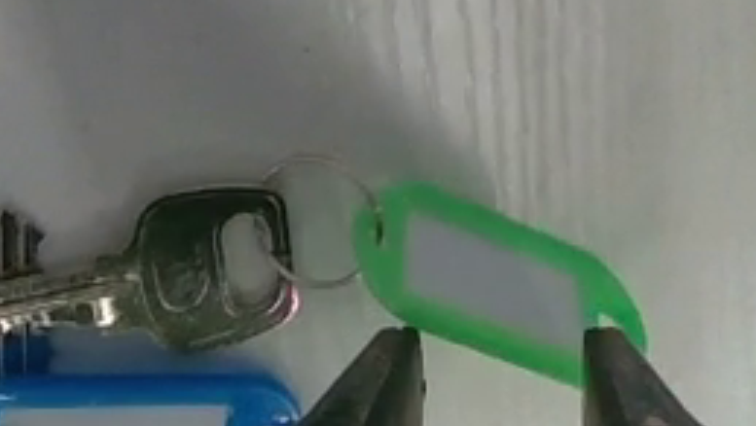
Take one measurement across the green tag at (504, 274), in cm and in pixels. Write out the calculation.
Physical size: about 1.9 cm
Edge pixels: (473, 347), (527, 224)
Size in the image = sqrt((527 - 473)^2 + (347 - 224)^2) = 134 px
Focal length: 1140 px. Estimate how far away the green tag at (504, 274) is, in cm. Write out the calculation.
Distance = focal length * physical size / size in the image = 1140 * 1.9 / 134 = 16.2 cm
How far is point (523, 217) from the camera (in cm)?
16.2
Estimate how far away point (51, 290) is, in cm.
14.0
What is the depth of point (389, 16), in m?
0.143
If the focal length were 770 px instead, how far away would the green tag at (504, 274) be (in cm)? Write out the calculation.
Distance = focal length * physical size / size in the image = 770 * 1.9 / 134 = 10.9 cm
